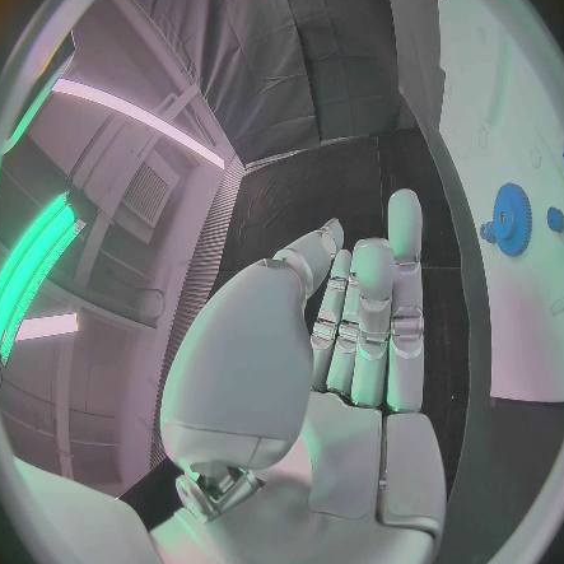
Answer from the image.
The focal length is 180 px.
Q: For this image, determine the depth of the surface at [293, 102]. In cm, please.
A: About 94.2 centimeters
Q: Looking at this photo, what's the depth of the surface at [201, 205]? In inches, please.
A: About 65.8 inches
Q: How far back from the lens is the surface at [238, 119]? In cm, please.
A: About 110.1 centimeters
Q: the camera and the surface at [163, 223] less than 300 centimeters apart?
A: Yes
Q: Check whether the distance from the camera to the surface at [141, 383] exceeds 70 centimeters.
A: Yes
